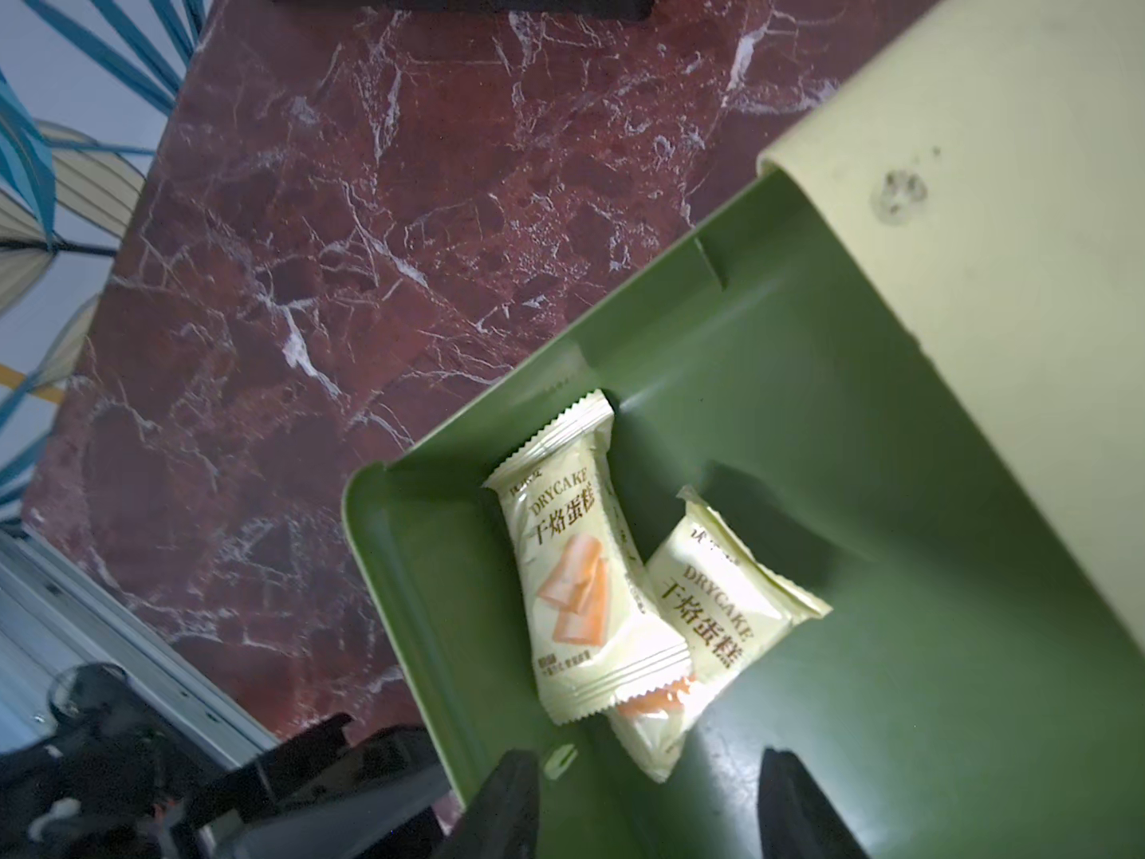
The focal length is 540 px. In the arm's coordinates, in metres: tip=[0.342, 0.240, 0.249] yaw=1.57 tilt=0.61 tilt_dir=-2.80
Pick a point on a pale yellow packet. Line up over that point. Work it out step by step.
Pale yellow packet: pixel (607, 649)
Going straight down, the gripper lands at: (700, 678)
Offset right in the picture ~ -0.025 m
Offset up in the picture ~ 0.010 m
Picture right, in the arm's axes = (cos(yaw), sin(yaw)) = (cos(1.57), sin(1.57)) = (0.001, 1.000)
Picture up, in the arm's axes = (-sin(yaw), cos(yaw)) = (-1.000, 0.001)
Move = offset right * picture right + offset up * picture up = -0.025 * (0.001, 1.000) + 0.010 * (-1.000, 0.001) = (-0.010, -0.025) m
Goal = tip + move = (0.342, 0.240) + (-0.010, -0.025) = (0.332, 0.215) m
Distance to move = sqrt((-0.010)**2 + (-0.025)**2) = 0.027 m
Lined up to begin with (within 0.02 m)? 0.027 >= 0.02, so no
